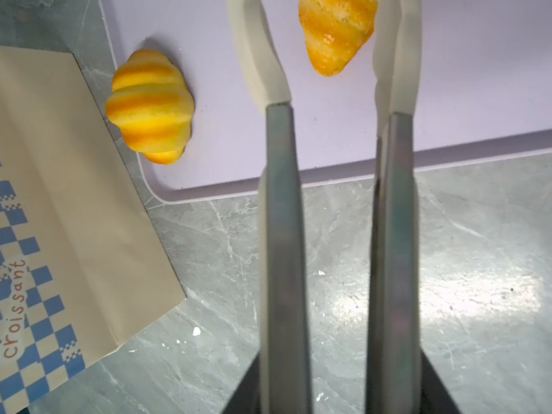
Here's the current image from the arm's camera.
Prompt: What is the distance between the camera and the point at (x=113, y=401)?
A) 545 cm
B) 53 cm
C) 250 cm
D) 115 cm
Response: B) 53 cm

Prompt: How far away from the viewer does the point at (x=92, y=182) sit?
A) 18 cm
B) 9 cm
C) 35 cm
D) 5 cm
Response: C) 35 cm

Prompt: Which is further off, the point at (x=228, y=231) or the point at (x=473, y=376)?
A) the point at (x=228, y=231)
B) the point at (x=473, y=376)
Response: A) the point at (x=228, y=231)

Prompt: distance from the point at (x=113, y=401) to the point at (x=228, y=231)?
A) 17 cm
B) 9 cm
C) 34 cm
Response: C) 34 cm

